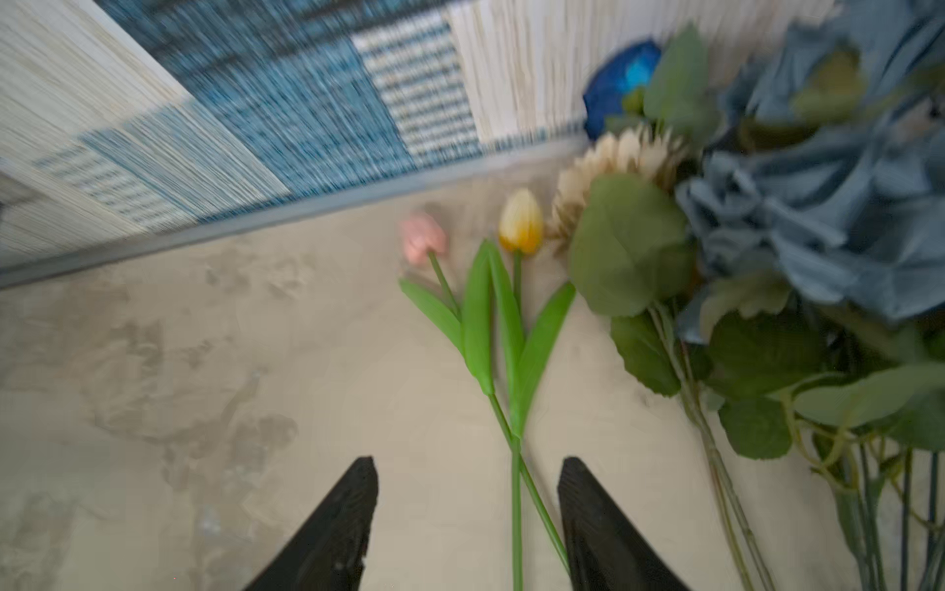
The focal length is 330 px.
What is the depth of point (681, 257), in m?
0.191
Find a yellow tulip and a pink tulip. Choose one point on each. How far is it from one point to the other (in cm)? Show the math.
Yellow tulip: pixel (519, 220), depth: about 22.9 cm
Pink tulip: pixel (423, 241), depth: about 27.3 cm
Difference in the image plane: about 7.3 cm
Depth difference = 27.3 - 22.9 = 4.4 cm
Distance = sqrt(difference in the image plane^2 + depth difference^2) = sqrt(7.3^2 + 4.4^2) = 8.5 cm
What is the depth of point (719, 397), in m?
0.183
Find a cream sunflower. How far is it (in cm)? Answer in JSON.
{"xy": [614, 159], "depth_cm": 18.3}
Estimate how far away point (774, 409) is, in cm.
14.5
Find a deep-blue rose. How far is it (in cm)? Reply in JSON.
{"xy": [618, 81], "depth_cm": 23.2}
